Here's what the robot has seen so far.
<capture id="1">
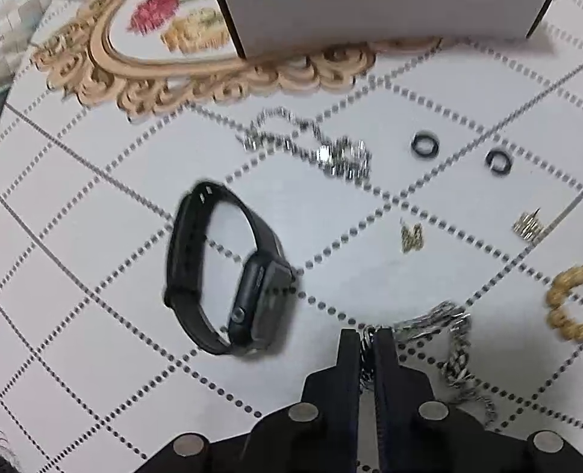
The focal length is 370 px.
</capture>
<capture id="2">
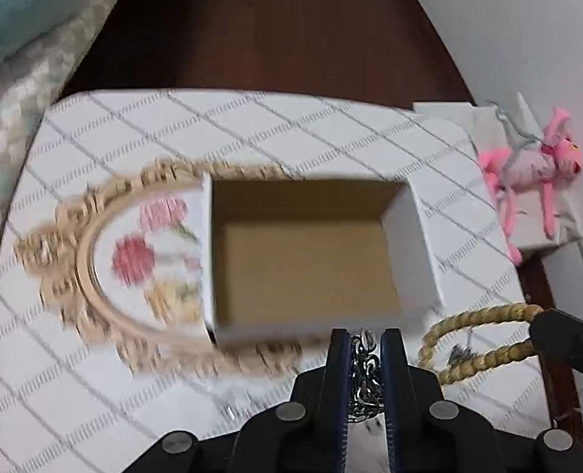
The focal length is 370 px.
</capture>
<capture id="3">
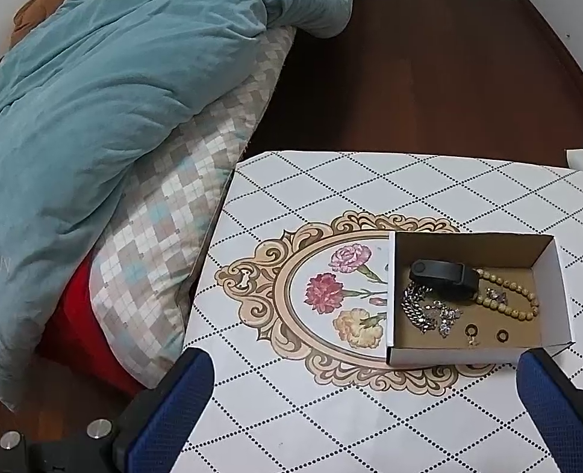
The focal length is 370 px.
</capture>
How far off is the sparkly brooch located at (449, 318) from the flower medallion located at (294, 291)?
around 17.6 centimeters
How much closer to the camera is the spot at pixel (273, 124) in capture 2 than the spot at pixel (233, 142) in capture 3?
17.2 centimeters
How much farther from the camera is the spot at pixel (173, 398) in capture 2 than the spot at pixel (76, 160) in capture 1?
6.8 centimeters
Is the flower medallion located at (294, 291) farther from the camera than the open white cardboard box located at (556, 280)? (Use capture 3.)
yes
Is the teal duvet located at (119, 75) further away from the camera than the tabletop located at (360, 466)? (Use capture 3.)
yes
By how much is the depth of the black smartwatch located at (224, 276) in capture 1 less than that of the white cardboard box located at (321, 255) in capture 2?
17.7 centimeters
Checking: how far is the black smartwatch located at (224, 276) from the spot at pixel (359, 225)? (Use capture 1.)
around 6.6 centimeters
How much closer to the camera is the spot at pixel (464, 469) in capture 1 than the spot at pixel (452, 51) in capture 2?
114.6 centimeters
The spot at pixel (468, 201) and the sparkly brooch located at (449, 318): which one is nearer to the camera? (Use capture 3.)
the sparkly brooch located at (449, 318)
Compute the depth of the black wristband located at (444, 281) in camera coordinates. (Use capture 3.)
around 34.0 centimeters
